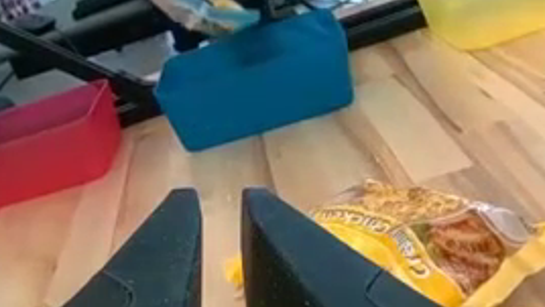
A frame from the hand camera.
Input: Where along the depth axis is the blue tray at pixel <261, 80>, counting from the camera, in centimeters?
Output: ~60 centimeters.
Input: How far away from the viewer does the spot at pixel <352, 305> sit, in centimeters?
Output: ~7 centimeters.
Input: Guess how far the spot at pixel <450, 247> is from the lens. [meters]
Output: ~0.34 meters.
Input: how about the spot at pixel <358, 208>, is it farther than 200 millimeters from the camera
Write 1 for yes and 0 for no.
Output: 1
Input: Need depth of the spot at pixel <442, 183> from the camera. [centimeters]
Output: ~47 centimeters.
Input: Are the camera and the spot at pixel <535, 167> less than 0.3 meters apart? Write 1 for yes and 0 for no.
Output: 0
